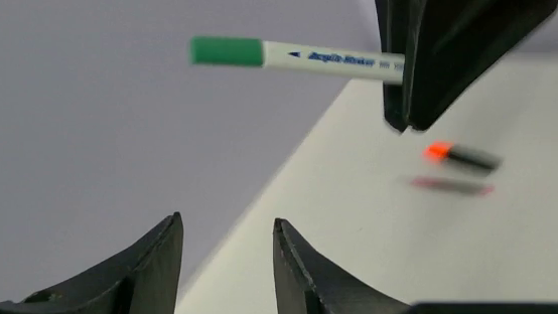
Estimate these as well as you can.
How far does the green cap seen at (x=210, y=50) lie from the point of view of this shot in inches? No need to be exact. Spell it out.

six inches

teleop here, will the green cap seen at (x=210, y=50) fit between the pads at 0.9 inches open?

yes

